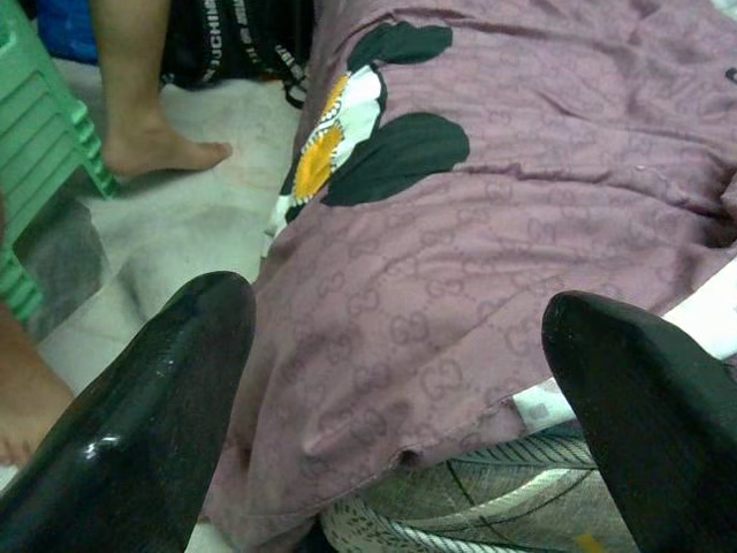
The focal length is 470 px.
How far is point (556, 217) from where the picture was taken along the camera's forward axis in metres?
0.24

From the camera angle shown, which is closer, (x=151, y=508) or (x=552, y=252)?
(x=151, y=508)

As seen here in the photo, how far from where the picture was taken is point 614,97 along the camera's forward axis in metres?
0.38

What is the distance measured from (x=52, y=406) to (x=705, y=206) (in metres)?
0.71

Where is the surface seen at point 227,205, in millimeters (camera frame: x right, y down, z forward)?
(-266, -127, 858)

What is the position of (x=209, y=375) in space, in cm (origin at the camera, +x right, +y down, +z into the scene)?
(-2.7, 1.6, 7.6)

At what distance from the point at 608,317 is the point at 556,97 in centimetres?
33.9

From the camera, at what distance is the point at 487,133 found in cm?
30.9

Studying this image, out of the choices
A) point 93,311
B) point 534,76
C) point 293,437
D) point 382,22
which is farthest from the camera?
point 93,311

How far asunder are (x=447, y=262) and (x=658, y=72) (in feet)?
1.01

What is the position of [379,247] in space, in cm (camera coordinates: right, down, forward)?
(0.3, -1.3, 22.7)

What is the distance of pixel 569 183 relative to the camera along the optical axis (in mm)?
267

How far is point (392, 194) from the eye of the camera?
0.27m

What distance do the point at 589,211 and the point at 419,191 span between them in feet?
0.29

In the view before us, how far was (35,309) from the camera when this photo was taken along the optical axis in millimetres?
693

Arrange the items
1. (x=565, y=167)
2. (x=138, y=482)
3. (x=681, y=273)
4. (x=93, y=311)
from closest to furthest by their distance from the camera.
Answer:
(x=138, y=482) → (x=681, y=273) → (x=565, y=167) → (x=93, y=311)

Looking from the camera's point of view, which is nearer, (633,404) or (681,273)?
(633,404)

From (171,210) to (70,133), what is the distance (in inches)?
7.47

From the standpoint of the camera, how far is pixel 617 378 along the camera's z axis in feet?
0.25

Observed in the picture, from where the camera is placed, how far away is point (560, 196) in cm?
25.9

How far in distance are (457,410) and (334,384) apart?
0.06 metres

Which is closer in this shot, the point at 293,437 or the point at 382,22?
the point at 293,437

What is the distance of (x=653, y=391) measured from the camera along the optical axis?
0.219 ft
